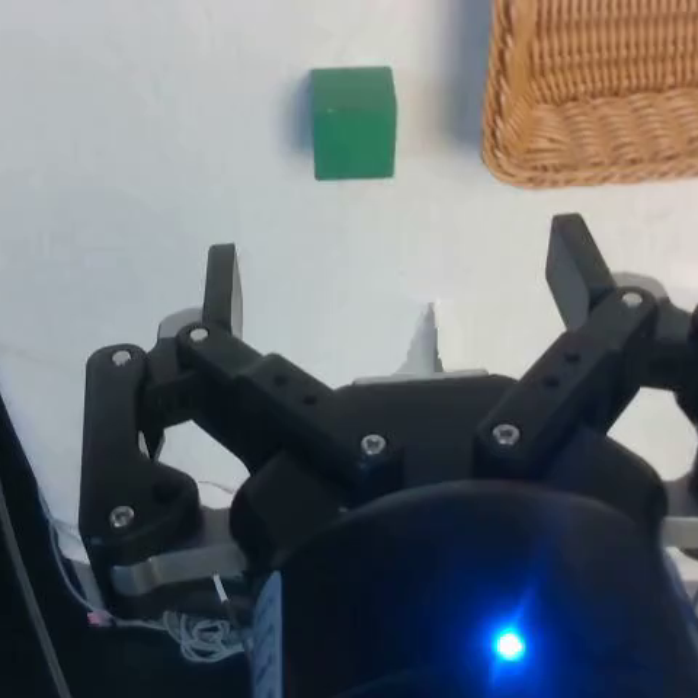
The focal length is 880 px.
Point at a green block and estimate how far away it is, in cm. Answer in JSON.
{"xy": [352, 98], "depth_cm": 53.0}
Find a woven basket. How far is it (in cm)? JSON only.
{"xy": [611, 90], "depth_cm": 54.9}
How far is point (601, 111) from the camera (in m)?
0.550
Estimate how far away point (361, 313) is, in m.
0.706
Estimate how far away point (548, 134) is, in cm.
54.7
